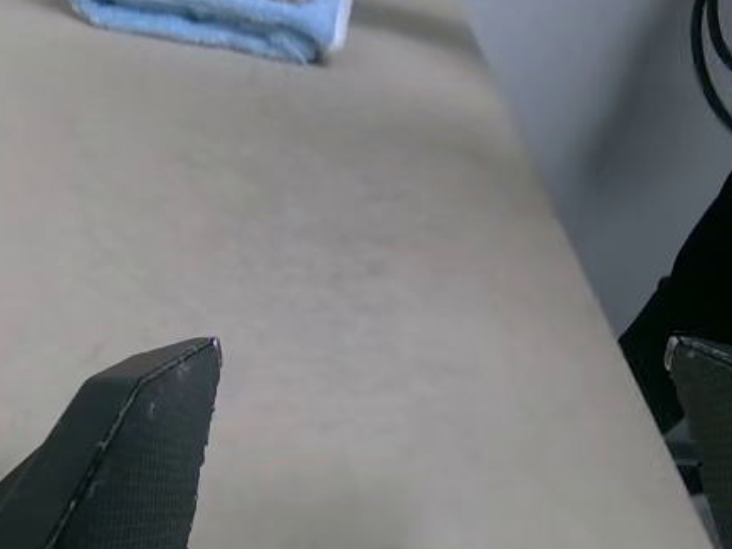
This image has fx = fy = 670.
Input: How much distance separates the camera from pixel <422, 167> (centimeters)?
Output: 34.8 centimeters.
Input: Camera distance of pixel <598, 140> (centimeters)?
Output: 89.4 centimeters.
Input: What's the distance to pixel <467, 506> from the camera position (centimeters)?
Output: 18.3 centimeters.
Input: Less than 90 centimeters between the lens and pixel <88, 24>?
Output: Yes.
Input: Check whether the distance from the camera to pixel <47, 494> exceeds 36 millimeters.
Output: Yes.
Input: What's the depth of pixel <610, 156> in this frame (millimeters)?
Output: 908 millimeters.
